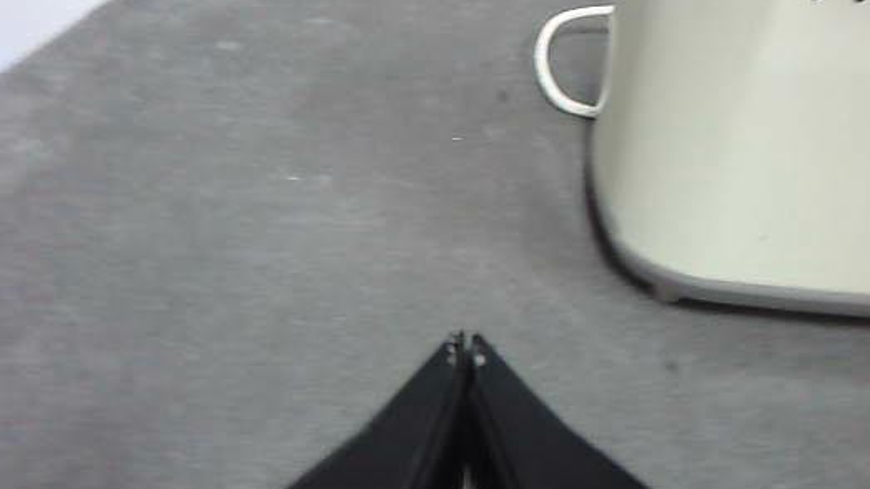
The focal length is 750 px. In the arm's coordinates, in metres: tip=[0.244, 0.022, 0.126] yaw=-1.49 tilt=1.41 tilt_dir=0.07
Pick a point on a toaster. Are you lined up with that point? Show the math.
Toaster: at (802, 90)
Spot straight below the gripper: below the image
Gap right in the image ≈ 0.118 m
Gap up in the image ≈ 0.159 m
Image right, in the arm's axes = (cos(yaw), sin(yaw)) = (cos(-1.49), sin(-1.49)) = (0.081, -0.997)
Image up, in the arm's axes = (-sin(yaw), cos(yaw)) = (0.997, 0.081)
Move = gap right * image right + gap up * image up = 0.118 * (0.081, -0.997) + 0.159 * (0.997, 0.081) = (0.168, -0.105) m
New position = tip + move = (0.244, 0.022) + (0.168, -0.105) = (0.412, -0.083) m
Length of the move = sqrt(0.168^2 + (-0.105)^2) = 0.198 m
Lined up (within 0.02 m)? 0.198 >= 0.02, so no
